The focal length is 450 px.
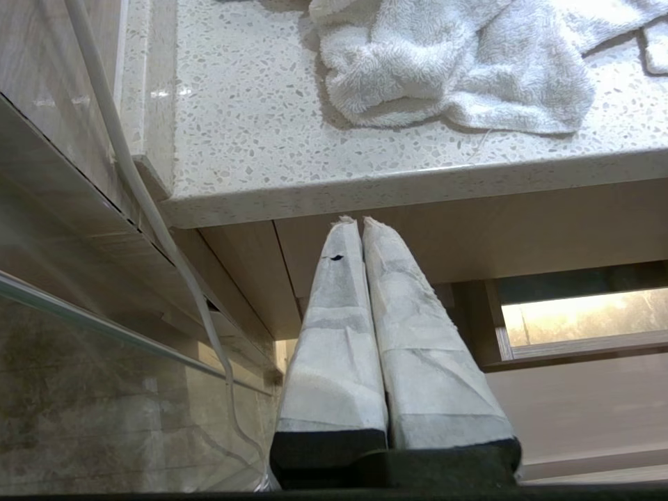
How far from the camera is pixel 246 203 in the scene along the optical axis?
9.79 inches

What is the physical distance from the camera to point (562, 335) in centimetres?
82.3

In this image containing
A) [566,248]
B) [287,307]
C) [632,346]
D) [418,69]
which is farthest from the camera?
[632,346]

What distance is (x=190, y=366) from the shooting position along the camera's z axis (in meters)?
0.385

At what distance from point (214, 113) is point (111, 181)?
8.5 centimetres

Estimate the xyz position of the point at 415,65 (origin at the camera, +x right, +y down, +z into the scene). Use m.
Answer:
(0.040, -0.093, 0.227)

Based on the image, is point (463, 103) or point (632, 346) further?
point (632, 346)

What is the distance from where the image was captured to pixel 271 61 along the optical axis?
271 millimetres

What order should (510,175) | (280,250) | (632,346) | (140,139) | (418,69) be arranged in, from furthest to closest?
1. (632,346)
2. (280,250)
3. (510,175)
4. (418,69)
5. (140,139)

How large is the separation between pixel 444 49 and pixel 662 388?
2.651ft

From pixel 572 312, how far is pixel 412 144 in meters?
0.735

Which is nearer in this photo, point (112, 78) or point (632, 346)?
point (112, 78)

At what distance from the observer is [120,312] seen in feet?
0.853

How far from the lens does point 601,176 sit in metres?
0.277

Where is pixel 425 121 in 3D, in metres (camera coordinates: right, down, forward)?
(0.051, -0.073, 0.258)

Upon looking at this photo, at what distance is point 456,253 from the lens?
0.480 m

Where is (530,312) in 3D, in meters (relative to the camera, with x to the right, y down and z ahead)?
(0.363, 0.116, 0.843)

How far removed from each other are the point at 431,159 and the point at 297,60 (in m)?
0.103

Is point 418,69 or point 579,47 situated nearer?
point 418,69

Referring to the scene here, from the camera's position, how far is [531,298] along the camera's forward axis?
85.4 cm

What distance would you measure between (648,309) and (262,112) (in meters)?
0.879

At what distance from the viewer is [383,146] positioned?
0.822 ft

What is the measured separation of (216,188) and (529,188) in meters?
0.189
